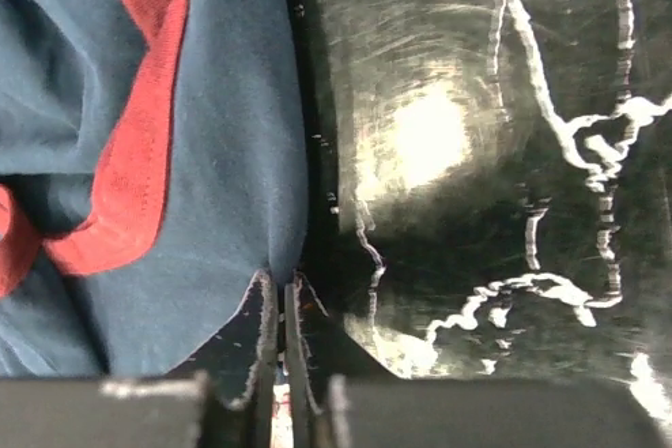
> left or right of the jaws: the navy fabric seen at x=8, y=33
Left.
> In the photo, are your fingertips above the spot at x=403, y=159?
No.
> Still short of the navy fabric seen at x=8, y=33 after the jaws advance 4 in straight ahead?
No.
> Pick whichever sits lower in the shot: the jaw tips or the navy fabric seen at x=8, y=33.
The jaw tips.
